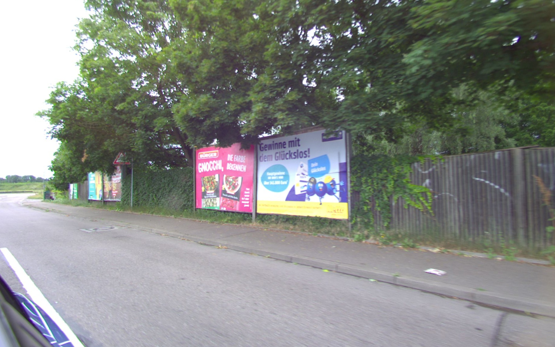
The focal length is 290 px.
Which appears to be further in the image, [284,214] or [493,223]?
[284,214]

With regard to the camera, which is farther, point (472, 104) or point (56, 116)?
point (56, 116)

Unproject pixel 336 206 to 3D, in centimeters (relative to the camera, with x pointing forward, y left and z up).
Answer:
(812, -164, -89)

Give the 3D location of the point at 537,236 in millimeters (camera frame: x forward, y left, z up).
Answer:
(5354, -4682, -1096)

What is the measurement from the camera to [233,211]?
1105 cm

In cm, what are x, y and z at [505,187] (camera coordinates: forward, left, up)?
(582, -448, -27)

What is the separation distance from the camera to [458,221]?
20.4 feet

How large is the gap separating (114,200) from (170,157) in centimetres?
589

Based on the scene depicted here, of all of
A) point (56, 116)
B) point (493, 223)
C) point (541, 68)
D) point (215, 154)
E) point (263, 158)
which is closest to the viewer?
point (541, 68)

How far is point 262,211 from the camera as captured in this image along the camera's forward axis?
10081 millimetres

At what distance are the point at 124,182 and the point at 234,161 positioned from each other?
10297mm

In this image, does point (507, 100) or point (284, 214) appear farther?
point (284, 214)

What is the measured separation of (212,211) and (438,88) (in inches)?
361

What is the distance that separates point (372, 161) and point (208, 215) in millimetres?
6873

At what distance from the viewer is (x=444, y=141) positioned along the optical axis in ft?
75.7

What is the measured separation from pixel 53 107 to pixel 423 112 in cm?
1720

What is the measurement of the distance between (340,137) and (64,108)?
482 inches

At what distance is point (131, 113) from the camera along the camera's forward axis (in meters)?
12.9

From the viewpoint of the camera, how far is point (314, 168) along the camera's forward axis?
8.71 m

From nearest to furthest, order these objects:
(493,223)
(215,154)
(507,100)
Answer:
1. (493,223)
2. (507,100)
3. (215,154)

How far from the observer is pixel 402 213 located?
709cm

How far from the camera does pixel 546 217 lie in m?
5.41

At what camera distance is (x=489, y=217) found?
595cm
